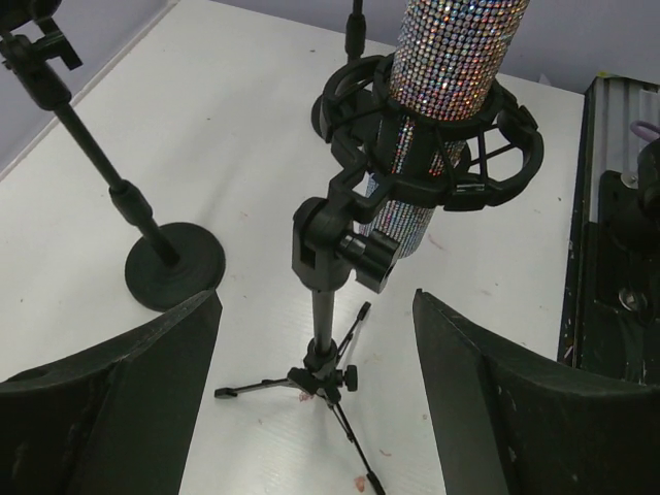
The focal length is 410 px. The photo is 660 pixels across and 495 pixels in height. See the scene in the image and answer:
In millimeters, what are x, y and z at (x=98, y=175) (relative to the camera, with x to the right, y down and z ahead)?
(-307, -100, 525)

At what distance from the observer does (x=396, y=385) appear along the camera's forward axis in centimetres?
40.7

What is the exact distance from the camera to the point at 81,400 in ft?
0.231

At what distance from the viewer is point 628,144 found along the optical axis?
22.43 inches

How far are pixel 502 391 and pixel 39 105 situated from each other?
29.3cm

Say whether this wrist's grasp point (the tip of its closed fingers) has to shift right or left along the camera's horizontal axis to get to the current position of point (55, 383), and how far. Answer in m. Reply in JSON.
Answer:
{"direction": "left", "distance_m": 0.041}

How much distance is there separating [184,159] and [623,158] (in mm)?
606

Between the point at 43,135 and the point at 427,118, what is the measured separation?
60.7 cm

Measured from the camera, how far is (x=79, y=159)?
538mm

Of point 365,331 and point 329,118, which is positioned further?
point 365,331

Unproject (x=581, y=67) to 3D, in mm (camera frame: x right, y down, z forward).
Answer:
(397, -296, 638)

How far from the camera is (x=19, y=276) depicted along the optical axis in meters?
0.454

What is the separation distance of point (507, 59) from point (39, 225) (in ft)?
2.403

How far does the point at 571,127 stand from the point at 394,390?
47.1cm

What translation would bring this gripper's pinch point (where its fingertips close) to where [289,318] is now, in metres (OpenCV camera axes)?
(-0.041, 0.052, 0.289)

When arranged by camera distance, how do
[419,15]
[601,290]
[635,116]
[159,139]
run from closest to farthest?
1. [419,15]
2. [601,290]
3. [159,139]
4. [635,116]

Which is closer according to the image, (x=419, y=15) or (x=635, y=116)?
(x=419, y=15)

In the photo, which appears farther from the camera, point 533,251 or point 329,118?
point 533,251

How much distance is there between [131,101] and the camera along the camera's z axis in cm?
59.2

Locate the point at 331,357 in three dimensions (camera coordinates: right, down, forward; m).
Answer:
(-0.001, 0.068, 0.262)

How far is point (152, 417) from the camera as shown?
9.7cm

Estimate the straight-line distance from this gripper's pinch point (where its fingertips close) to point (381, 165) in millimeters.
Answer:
70

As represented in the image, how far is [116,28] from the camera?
0.639 meters

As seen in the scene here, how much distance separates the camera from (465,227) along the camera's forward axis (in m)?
0.500

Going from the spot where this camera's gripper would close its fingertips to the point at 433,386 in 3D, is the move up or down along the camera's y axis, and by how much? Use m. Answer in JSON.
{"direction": "down", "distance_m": 0.022}

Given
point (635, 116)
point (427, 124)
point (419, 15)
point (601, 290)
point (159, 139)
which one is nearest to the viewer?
point (419, 15)

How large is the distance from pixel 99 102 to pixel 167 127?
4.77 inches
